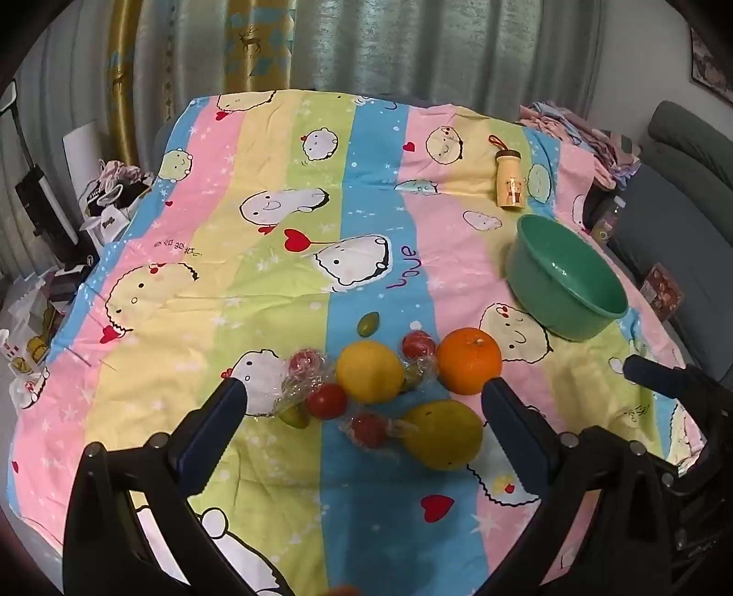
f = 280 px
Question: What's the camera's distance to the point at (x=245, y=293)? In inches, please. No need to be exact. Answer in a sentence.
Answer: In camera coordinates, the point at (x=245, y=293) has a depth of 12 inches.

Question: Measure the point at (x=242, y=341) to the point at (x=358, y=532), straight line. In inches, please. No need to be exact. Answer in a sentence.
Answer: The distance of the point at (x=242, y=341) from the point at (x=358, y=532) is about 8 inches.

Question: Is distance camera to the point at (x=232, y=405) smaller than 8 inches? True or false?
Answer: True

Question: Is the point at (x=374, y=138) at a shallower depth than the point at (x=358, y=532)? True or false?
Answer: False

